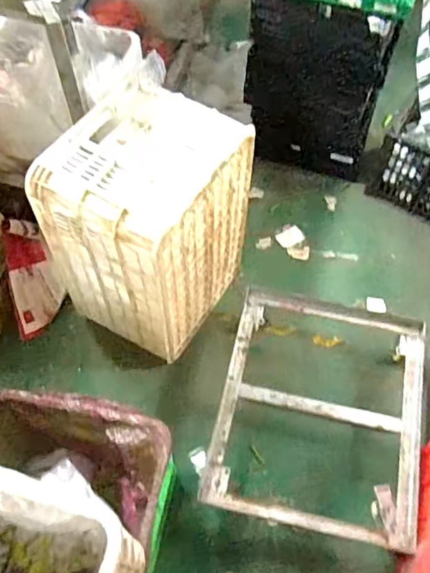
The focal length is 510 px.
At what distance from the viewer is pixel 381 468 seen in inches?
50.57

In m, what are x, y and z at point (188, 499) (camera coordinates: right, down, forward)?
(-0.071, 0.558, 1.307)

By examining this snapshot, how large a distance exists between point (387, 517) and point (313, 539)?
0.622 ft

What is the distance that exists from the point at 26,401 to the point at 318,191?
1.231m

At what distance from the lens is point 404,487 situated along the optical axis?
122.9 cm

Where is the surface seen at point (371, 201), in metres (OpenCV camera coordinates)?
(0.565, -0.305, 1.840)

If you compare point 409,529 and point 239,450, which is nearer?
point 409,529

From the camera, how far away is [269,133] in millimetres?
1878

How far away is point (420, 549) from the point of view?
1.101 meters

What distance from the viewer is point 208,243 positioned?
4.123ft

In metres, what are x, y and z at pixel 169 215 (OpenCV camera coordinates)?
(-0.091, -0.141, 1.033)

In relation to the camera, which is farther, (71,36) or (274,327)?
(274,327)

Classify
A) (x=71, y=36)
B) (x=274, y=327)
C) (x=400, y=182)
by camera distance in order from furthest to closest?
(x=400, y=182) > (x=274, y=327) > (x=71, y=36)

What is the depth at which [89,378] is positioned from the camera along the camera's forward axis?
4.884 feet

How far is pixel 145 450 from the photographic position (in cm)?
105.8

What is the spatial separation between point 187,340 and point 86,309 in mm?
299

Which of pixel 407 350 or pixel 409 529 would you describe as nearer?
pixel 409 529

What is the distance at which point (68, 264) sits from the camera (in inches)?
50.47

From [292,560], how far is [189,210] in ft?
2.907

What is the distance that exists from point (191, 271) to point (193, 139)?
303 mm

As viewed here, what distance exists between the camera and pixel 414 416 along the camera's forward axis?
1.287m

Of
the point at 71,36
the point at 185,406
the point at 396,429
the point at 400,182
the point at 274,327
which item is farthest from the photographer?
the point at 400,182

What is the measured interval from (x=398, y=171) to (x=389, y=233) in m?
0.213
